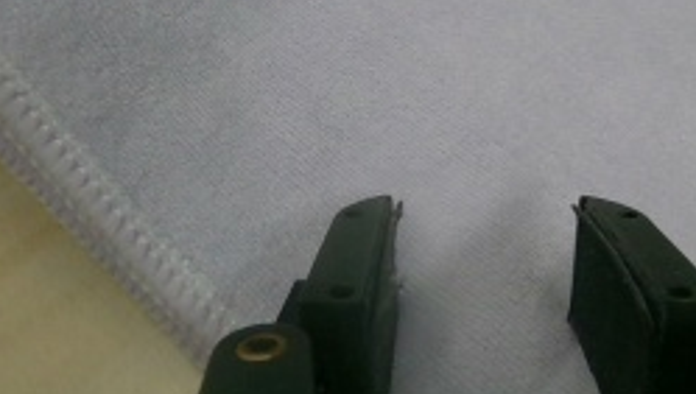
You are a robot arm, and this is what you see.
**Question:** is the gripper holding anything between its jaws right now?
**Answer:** No, nothing gripped.

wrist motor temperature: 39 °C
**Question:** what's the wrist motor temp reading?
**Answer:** The wrist motor is at 39 °C.

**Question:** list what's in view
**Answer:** A grey cloth with a stitched edge, a light wood-coloured surface and the black gripper jaws.

**Question:** Check the photo: how much farther is the surface at (574, 68) than the surface at (599, 336)?
**Answer:** 5.4cm

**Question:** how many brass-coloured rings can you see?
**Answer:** There is one brass-coloured ring.

